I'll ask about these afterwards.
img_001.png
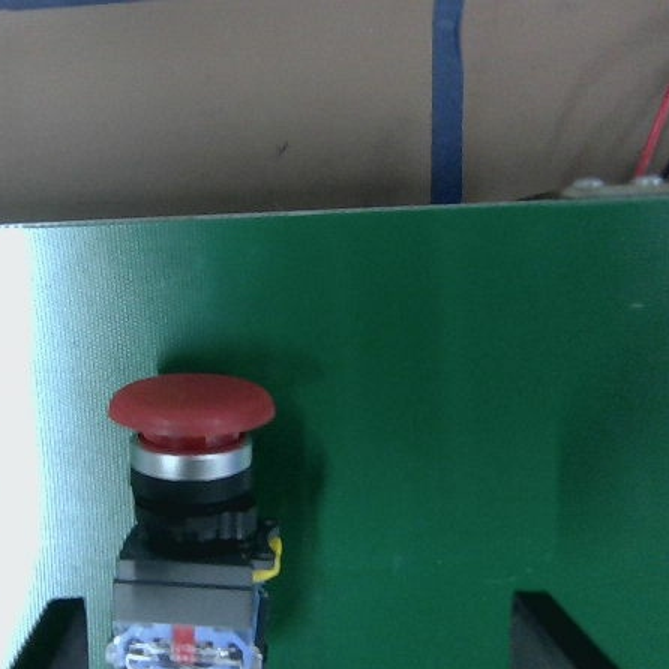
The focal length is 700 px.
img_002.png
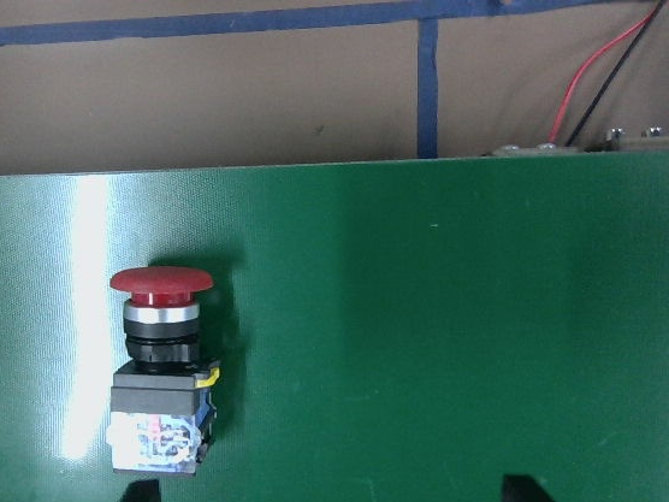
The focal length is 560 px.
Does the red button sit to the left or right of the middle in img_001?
left
